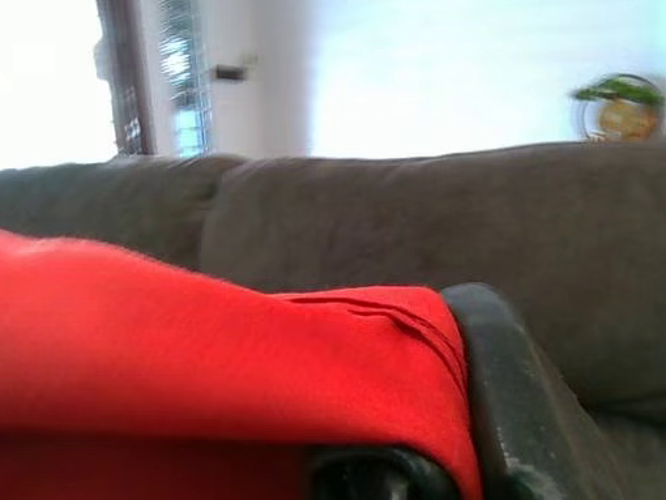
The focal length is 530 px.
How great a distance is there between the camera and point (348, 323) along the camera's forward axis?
64mm

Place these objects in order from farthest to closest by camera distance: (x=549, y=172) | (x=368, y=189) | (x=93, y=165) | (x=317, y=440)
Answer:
(x=93, y=165) → (x=368, y=189) → (x=549, y=172) → (x=317, y=440)

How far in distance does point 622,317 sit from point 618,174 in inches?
3.98

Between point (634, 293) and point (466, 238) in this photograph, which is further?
point (466, 238)

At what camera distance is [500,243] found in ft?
1.310

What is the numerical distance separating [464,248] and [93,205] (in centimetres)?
58.9

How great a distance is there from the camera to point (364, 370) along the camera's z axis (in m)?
0.059

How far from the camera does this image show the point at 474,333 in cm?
6.7

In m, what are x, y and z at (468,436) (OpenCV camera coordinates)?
(0.015, 0.021, 0.058)

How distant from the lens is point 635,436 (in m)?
0.360

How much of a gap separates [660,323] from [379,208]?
0.233m

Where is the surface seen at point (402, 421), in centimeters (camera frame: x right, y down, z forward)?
(0.7, 1.8, 5.6)

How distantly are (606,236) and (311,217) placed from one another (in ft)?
0.859

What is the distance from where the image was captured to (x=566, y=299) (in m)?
0.372

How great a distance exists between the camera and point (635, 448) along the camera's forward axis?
35.7 cm

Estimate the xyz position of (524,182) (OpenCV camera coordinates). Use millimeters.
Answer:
(146, -52, 402)

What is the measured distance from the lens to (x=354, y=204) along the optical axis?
487mm

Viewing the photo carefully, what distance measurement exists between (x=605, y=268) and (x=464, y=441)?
0.348 m

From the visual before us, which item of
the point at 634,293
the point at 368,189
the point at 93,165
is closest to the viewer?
the point at 634,293

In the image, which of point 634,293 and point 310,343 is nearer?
point 310,343

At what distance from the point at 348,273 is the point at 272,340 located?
0.419 meters

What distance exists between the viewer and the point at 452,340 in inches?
2.58

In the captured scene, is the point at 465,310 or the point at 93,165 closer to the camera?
the point at 465,310
